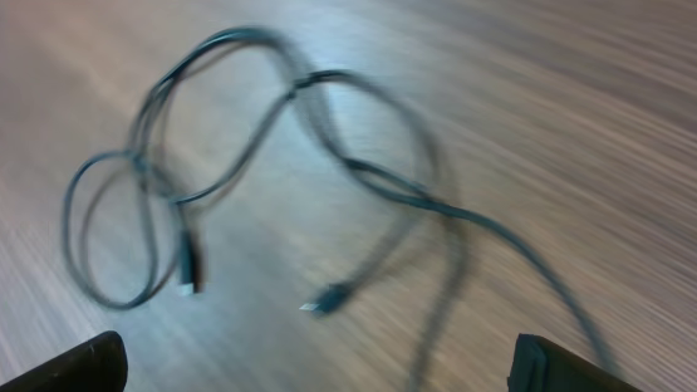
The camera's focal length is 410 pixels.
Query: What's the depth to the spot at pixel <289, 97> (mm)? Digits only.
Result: 244
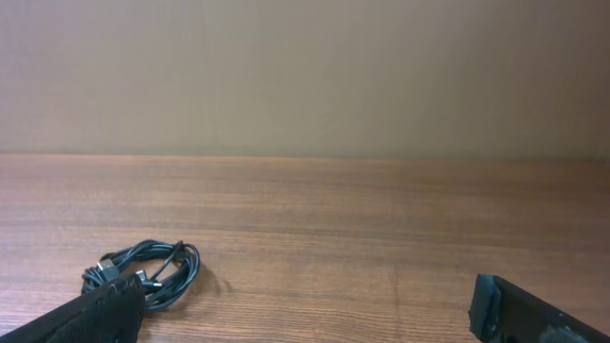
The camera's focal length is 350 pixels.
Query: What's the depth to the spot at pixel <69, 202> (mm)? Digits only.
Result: 513
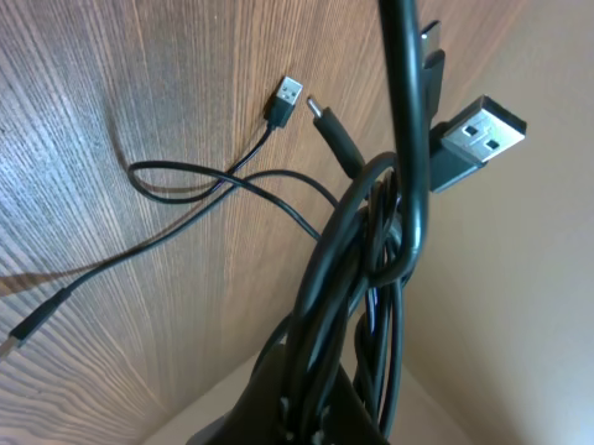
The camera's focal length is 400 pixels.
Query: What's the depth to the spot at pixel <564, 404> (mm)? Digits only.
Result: 696
